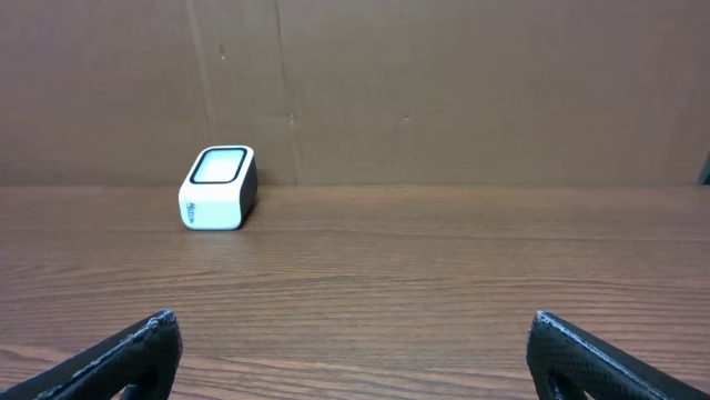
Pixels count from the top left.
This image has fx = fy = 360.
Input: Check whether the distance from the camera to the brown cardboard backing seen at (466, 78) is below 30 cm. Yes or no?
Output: no
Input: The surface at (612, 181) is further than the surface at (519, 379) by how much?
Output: 30.5 cm more distance.
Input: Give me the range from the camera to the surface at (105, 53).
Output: Roughly 60.2 cm from the viewpoint.
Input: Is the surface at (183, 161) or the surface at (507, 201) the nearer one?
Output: The surface at (507, 201) sits closer.
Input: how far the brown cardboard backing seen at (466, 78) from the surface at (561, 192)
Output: About 24.0 cm, straight-line.
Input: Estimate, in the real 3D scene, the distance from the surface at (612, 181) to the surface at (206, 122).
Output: Straight line: 69.5 cm.
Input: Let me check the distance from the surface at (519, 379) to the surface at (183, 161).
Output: About 62.7 cm apart.
